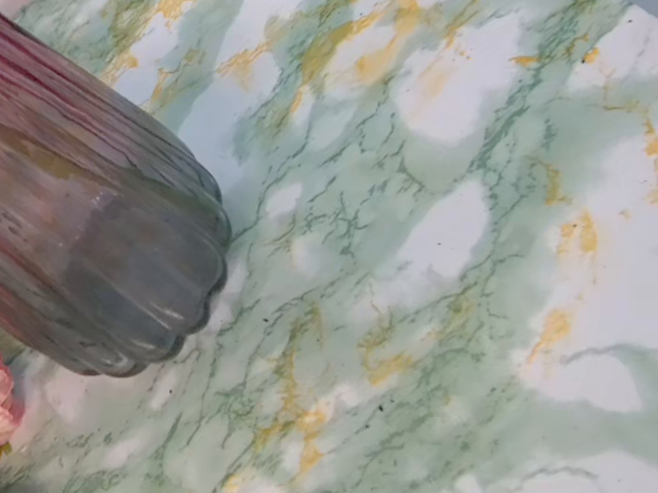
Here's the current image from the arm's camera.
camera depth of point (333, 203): 28.3 centimeters
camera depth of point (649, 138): 26.8 centimeters
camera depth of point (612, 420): 23.9 centimeters
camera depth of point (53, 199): 18.0 centimeters
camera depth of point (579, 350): 24.8 centimeters
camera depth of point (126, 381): 27.2 centimeters
